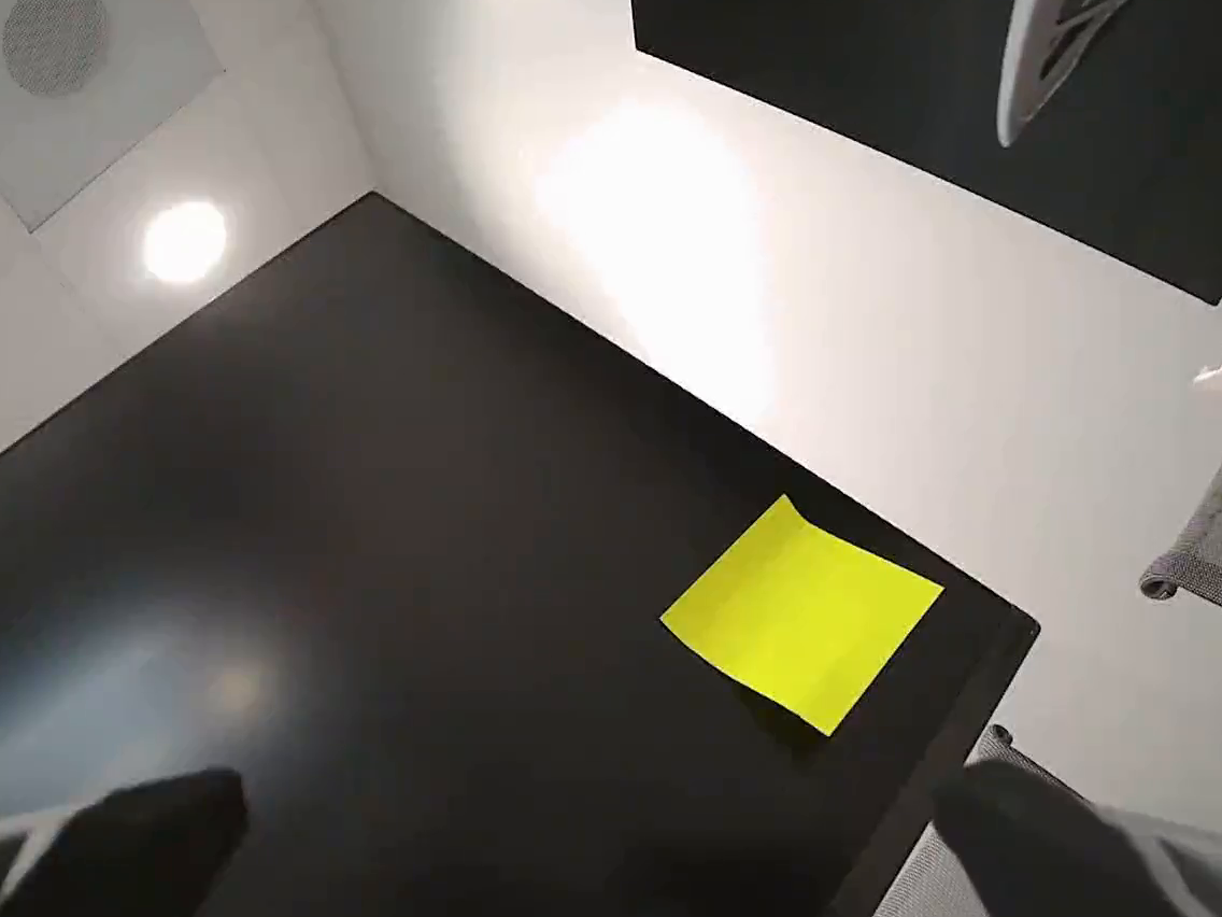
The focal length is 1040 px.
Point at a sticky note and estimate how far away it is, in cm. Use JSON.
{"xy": [798, 612], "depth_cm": 38.4}
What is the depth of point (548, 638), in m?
0.38
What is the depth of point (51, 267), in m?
2.23
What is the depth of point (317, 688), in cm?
35.9
